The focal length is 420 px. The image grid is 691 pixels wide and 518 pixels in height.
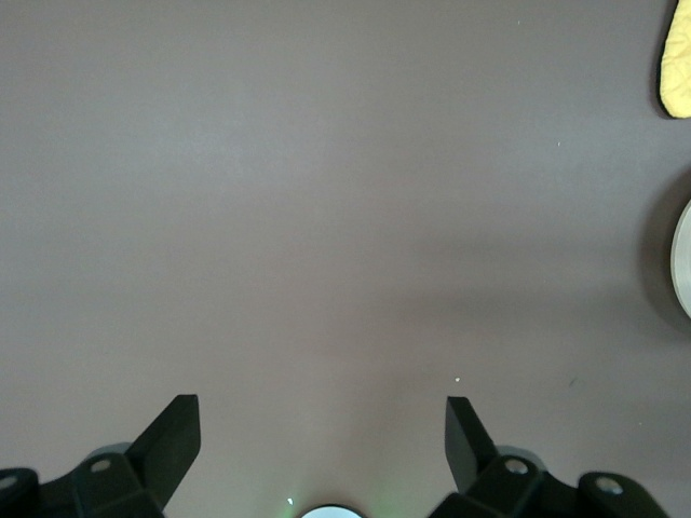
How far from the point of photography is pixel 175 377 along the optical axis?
692mm

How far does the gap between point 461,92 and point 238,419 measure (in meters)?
0.63

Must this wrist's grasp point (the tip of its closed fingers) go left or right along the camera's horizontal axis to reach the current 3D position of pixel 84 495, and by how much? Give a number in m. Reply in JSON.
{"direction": "left", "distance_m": 0.049}

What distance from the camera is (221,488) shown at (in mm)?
728

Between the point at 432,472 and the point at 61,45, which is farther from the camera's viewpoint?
the point at 432,472

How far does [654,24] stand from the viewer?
0.58 metres

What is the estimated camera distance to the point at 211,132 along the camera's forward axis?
62.0cm

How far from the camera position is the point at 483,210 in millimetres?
631

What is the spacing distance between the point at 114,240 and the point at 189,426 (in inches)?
23.83

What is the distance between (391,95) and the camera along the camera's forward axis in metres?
0.60

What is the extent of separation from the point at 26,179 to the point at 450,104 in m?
0.65

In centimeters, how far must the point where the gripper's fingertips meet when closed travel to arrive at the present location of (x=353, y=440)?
59.1

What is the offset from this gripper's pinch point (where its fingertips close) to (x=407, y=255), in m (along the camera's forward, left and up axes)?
(0.481, -0.101, 0.075)

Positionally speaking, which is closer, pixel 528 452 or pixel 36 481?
pixel 36 481

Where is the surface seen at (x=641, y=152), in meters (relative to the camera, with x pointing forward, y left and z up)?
(0.611, -0.432, 0.164)

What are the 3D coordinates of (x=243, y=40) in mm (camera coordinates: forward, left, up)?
(596, 151, 320)

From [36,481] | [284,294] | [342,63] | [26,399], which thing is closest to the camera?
[36,481]

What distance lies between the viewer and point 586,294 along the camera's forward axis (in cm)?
65.2

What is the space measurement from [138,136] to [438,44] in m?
0.46

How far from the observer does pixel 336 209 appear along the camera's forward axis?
63.6 cm

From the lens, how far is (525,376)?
678 mm

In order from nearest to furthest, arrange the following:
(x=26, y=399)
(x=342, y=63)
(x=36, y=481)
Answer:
(x=36, y=481) → (x=342, y=63) → (x=26, y=399)

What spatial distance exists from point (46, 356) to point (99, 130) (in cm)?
38.5

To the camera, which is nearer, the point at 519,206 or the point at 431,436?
the point at 519,206

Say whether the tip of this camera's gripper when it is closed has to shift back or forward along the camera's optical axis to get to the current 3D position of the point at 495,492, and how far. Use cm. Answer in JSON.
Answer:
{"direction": "back", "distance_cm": 6.9}

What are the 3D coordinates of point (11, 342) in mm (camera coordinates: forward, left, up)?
(688, 560, -131)

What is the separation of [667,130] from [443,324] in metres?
0.43
